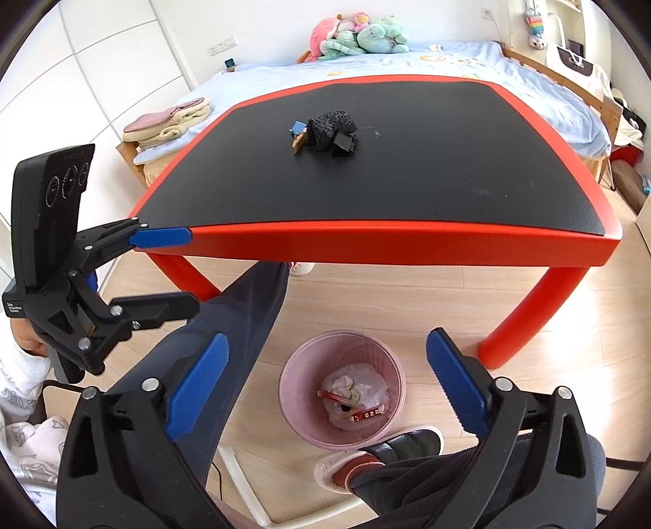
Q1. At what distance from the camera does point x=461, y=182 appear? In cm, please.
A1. Around 19.8 cm

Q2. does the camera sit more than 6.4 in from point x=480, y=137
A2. Yes

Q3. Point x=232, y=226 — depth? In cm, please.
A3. Around 23.5 cm

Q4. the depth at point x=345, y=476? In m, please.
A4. Around 0.324 m

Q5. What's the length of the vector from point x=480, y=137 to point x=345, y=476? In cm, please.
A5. Around 56.2 cm

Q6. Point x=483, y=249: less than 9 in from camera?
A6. Yes

